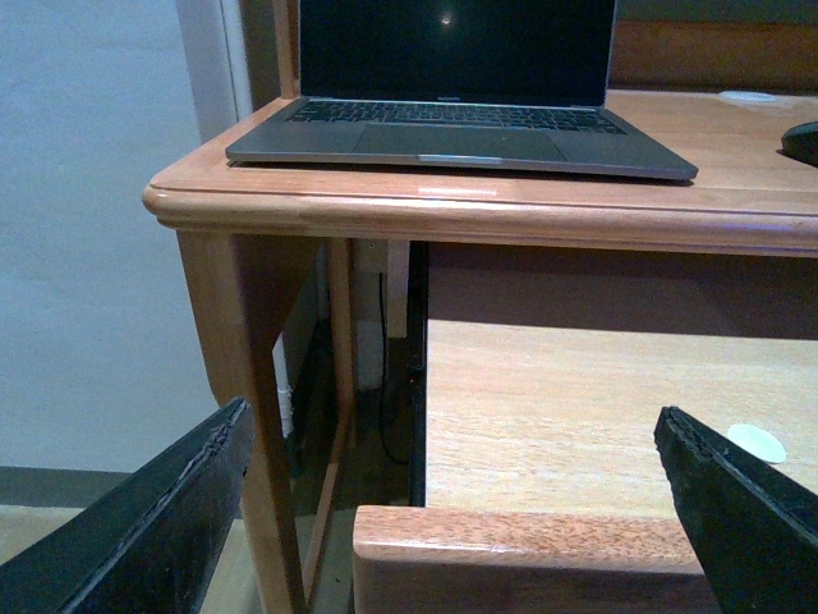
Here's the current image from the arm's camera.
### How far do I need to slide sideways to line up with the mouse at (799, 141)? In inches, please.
11.7 to the right

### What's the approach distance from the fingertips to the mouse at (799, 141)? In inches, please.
13.0

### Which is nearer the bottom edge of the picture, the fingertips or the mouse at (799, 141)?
the fingertips

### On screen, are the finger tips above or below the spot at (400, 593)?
above

